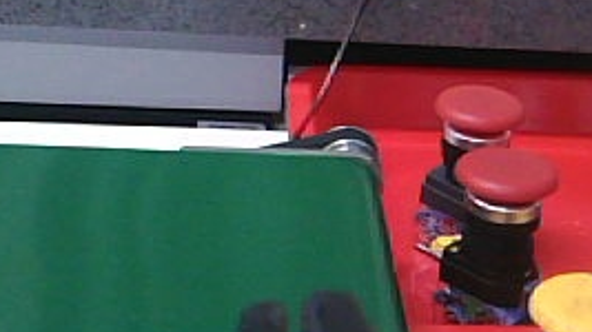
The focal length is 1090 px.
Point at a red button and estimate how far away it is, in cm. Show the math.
Pixel: (504, 178)
Endpoints: (457, 178), (557, 178)
Size in the image = 557 - 457 = 100 px
Physical size: about 3.7 cm
Depth = focal length * physical size / size in the image = 1090 * 3.7 / 100 = 40.3 cm
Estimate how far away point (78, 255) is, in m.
0.356
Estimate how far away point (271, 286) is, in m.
0.346
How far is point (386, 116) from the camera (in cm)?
60.4
